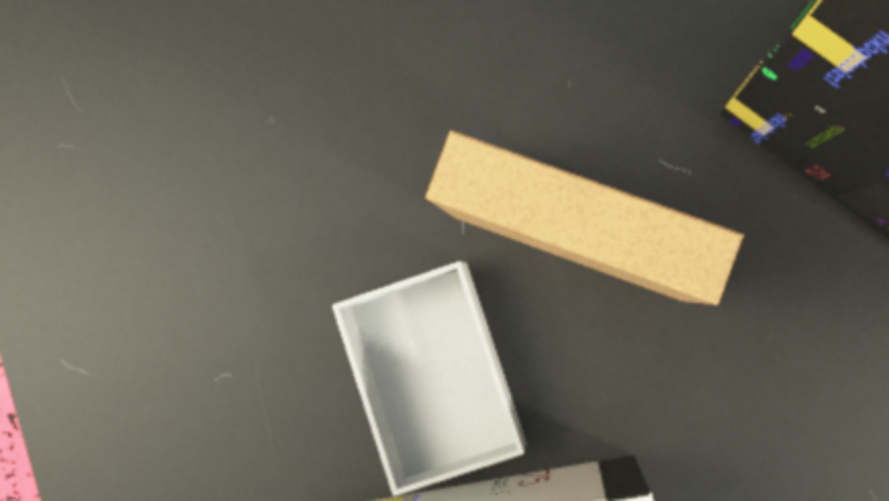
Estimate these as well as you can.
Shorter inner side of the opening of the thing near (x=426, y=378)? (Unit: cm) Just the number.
4.1
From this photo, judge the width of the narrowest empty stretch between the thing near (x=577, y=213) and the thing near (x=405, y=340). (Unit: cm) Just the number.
1.3
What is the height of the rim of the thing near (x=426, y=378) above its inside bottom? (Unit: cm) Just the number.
1.5
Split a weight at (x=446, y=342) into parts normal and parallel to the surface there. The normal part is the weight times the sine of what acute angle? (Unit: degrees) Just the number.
90
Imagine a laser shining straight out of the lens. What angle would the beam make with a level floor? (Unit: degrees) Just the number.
81
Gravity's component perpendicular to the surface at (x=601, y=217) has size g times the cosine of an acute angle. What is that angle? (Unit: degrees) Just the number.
0
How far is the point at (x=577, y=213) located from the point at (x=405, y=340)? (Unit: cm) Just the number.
9.1
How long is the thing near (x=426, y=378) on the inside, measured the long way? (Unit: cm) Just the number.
6.1
